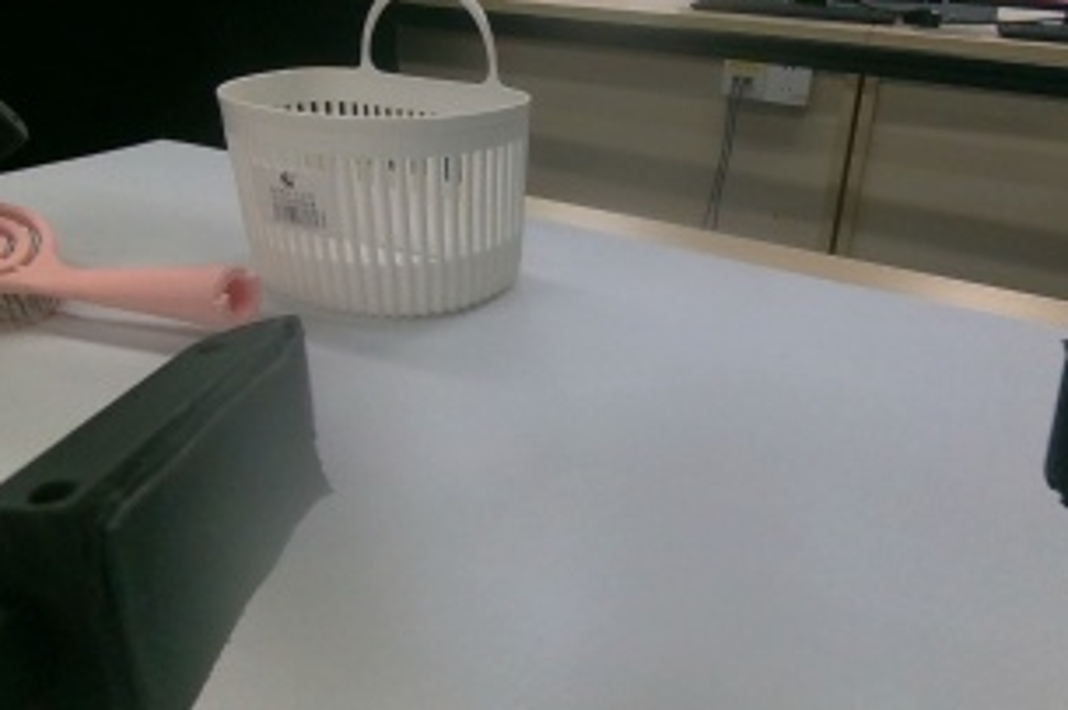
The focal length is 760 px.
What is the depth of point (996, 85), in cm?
133.0
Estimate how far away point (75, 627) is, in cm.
5.3
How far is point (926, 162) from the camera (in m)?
1.454
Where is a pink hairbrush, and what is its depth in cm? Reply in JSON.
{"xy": [26, 271], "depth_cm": 34.5}
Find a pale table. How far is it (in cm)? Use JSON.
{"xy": [712, 449], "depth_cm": 28.9}
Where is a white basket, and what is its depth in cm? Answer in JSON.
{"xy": [379, 187], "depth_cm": 34.1}
